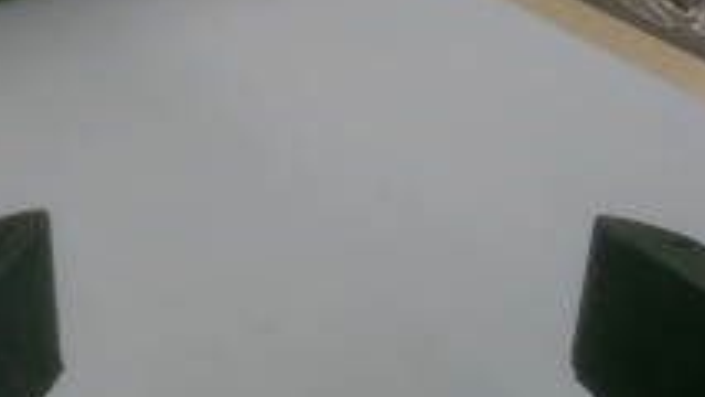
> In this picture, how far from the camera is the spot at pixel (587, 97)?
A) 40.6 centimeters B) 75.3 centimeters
A) 40.6 centimeters
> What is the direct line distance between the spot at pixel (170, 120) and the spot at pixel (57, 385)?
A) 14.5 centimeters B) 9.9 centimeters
A) 14.5 centimeters
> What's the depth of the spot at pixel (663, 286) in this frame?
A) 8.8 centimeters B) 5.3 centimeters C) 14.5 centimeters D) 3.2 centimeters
A) 8.8 centimeters
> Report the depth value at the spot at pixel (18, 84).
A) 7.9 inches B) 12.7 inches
B) 12.7 inches
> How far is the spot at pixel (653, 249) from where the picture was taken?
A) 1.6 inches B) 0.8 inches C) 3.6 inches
C) 3.6 inches
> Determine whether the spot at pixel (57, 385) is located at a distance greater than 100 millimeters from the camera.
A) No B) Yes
B) Yes
